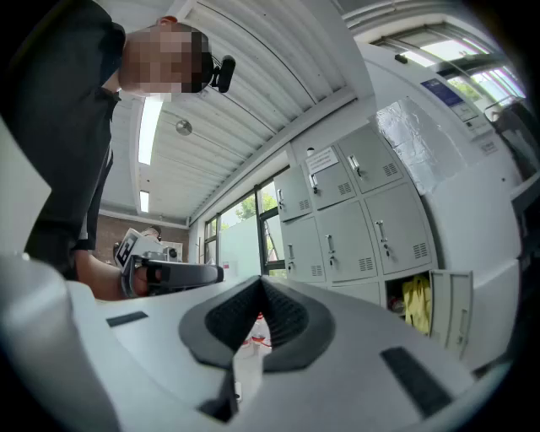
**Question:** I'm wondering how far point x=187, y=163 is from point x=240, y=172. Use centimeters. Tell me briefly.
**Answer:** Around 99 cm.

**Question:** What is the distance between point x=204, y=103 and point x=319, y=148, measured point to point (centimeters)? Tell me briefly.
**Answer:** approx 152 cm

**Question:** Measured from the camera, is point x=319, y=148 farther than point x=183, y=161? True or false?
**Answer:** false

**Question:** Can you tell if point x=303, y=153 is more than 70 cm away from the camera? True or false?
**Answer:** true

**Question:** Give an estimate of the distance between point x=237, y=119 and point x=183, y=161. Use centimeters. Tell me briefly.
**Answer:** Best guess: 124 cm.

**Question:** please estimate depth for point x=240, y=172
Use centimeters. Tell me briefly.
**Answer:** 233 cm.

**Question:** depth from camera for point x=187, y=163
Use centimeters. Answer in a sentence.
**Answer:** The camera is 202 cm from point x=187, y=163.

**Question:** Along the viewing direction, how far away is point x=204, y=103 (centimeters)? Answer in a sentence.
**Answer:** It's 117 cm away.

